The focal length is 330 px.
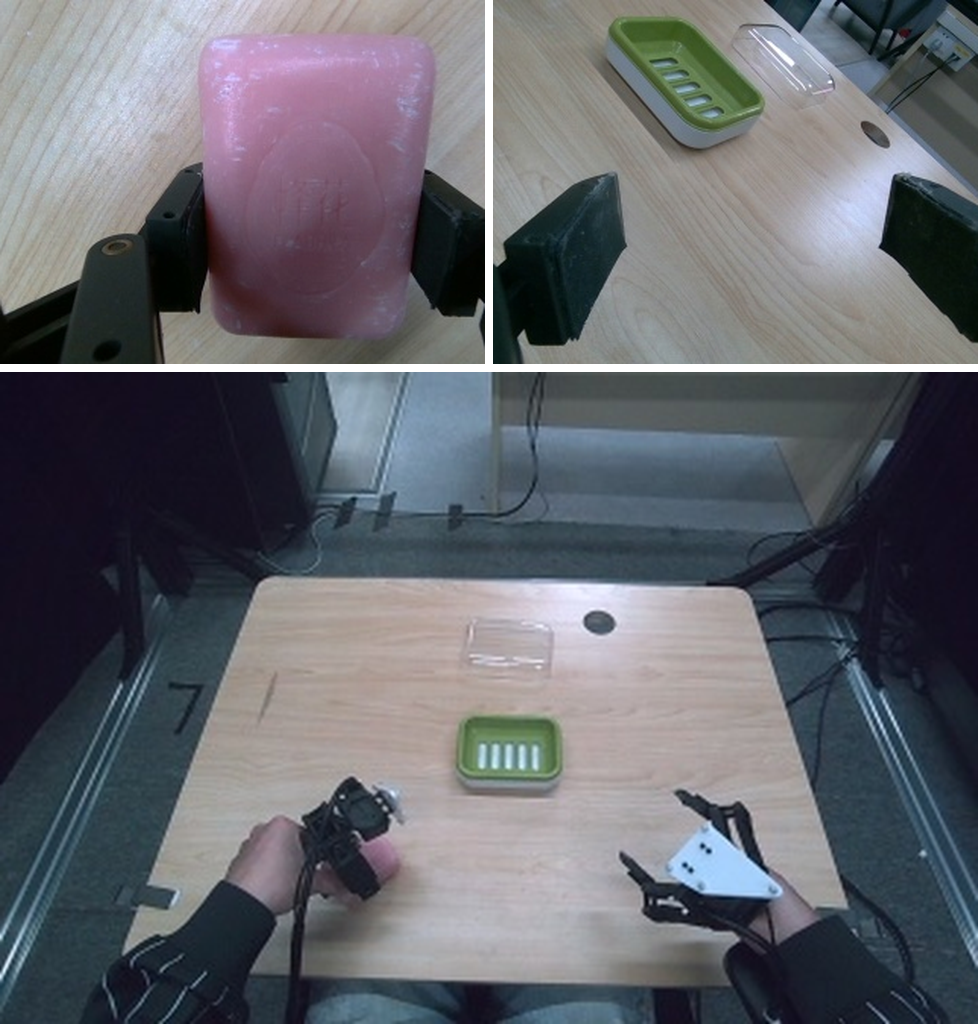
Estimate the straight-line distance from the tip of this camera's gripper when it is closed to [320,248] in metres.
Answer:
0.042

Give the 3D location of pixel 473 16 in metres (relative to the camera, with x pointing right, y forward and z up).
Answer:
(0.067, 0.090, 0.048)

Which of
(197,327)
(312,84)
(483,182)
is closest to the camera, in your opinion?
(312,84)

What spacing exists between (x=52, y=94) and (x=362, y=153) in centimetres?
9.8

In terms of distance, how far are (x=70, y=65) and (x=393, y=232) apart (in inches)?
4.11

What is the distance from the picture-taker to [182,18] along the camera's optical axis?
9.8cm

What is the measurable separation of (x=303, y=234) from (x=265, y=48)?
39 millimetres

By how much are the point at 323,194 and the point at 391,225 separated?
17 mm

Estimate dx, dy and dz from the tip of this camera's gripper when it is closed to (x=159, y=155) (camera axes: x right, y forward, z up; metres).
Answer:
(-0.046, 0.001, 0.011)

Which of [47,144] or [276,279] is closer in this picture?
[276,279]

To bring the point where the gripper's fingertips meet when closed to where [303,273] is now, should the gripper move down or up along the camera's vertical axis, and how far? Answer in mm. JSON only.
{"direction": "down", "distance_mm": 18}

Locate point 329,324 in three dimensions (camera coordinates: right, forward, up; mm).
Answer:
(21, 77, -34)

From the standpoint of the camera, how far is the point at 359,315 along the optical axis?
0.248 ft

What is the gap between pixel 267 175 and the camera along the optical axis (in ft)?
0.219

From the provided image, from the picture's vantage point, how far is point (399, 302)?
74mm

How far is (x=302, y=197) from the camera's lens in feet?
0.221

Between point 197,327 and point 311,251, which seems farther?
point 197,327

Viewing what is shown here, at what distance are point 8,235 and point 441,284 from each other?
140 mm

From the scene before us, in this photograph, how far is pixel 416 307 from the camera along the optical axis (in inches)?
4.74

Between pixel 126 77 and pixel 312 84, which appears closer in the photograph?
pixel 312 84

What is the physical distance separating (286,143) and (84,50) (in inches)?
2.99

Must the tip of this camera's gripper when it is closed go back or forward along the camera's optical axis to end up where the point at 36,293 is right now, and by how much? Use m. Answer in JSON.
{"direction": "forward", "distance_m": 0.022}

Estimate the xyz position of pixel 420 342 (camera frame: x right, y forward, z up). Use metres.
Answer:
(0.071, 0.125, -0.064)

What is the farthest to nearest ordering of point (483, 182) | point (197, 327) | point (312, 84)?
point (197, 327) → point (483, 182) → point (312, 84)

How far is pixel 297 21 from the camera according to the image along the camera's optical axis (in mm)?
96

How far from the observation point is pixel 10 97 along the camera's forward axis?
11.1cm

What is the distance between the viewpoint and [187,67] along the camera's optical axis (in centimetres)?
10.2
